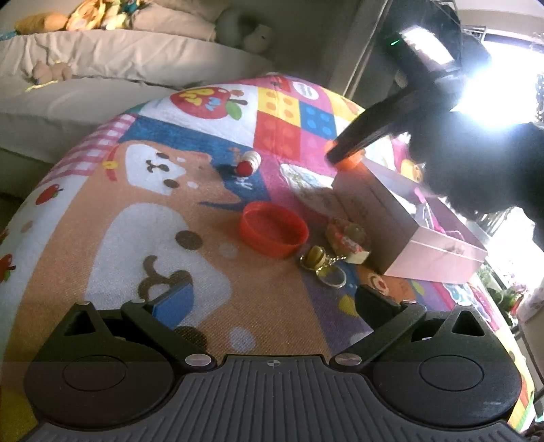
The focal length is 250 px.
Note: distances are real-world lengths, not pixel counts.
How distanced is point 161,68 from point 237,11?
489 millimetres

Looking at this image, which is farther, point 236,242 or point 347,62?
point 347,62

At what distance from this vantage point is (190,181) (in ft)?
0.841

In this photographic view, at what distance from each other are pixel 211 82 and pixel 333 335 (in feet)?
3.846

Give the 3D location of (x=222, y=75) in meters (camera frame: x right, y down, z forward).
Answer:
(-0.230, -0.689, 1.015)

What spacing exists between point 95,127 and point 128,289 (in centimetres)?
63.9

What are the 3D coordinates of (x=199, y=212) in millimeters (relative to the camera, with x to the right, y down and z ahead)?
(-65, -11, 221)

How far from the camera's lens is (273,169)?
371 millimetres

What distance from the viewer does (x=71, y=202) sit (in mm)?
154

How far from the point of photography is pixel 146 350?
2.39 inches

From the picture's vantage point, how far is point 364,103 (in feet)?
3.491

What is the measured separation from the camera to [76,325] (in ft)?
0.217

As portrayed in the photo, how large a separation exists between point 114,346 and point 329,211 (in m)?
0.299

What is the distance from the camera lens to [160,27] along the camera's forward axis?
33.20 inches

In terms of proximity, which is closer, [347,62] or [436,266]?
[436,266]

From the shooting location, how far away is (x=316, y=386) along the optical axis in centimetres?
5.1

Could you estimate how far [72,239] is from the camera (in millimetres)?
132

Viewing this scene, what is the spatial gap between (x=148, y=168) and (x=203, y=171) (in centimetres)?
7.0

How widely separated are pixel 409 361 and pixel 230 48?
1296mm

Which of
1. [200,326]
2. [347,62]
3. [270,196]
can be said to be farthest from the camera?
[347,62]

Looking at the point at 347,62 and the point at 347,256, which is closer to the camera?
the point at 347,256

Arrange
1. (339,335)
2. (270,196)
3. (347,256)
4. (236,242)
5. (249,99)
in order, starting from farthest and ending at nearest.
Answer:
(249,99)
(270,196)
(347,256)
(236,242)
(339,335)

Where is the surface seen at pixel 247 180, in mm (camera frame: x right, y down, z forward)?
(-31, -55, 313)
